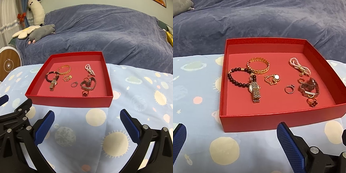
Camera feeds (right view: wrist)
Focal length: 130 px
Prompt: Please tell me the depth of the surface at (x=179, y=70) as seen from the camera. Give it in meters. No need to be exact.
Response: I'd estimate 0.29 meters.

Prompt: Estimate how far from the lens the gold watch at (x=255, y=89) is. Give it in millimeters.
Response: I'd estimate 240 millimeters.

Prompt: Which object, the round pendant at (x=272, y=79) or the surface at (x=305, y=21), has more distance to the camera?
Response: The surface at (x=305, y=21) is more distant.

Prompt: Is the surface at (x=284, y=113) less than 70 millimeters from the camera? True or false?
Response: false

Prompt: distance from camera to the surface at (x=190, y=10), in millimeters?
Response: Somewhere near 864 millimeters.

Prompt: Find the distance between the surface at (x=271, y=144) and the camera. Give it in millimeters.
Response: 179 millimeters or so.

